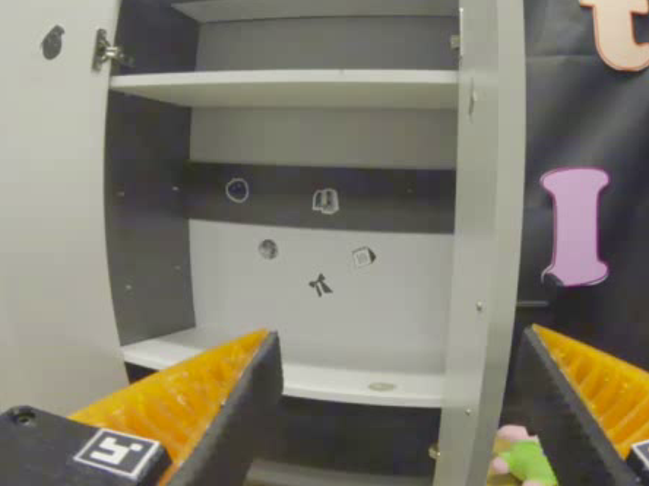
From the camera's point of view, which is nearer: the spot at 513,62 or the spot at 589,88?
the spot at 513,62
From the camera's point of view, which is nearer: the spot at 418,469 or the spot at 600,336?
the spot at 418,469
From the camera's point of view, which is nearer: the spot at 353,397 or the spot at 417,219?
the spot at 353,397
